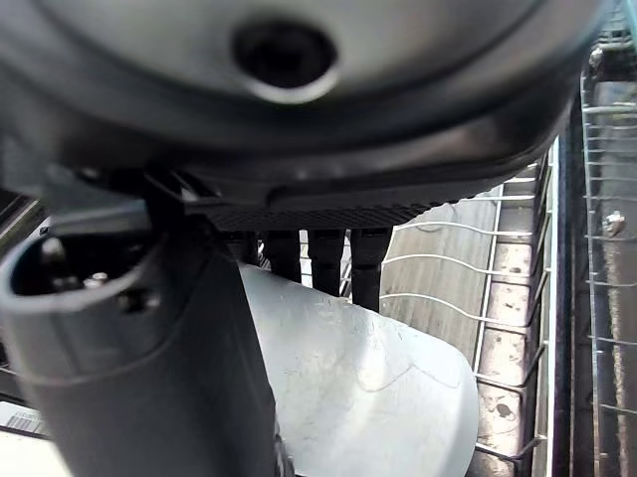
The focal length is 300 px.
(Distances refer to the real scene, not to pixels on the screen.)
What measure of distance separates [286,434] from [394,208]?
7.1 cm

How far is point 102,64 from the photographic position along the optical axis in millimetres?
46

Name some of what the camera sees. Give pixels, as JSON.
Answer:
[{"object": "cup", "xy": [368, 388]}]

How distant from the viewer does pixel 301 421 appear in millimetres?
87

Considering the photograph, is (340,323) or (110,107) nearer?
(110,107)

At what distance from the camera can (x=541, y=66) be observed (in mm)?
51

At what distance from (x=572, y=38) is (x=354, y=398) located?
10.2 centimetres

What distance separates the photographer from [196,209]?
0.066 meters

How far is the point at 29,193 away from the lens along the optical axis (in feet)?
0.172

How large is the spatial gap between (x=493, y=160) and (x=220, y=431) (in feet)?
0.267

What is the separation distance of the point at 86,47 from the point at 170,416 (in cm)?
6.4

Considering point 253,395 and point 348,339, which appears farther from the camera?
point 348,339

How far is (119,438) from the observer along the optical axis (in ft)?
0.180

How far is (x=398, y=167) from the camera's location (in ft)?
0.209

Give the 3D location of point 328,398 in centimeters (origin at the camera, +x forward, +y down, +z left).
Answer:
(9.5, 4.8, -0.3)

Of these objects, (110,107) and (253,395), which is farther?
(253,395)

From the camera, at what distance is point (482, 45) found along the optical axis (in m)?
0.049

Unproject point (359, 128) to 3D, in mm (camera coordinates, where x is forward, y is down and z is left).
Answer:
(56, -23, -8)
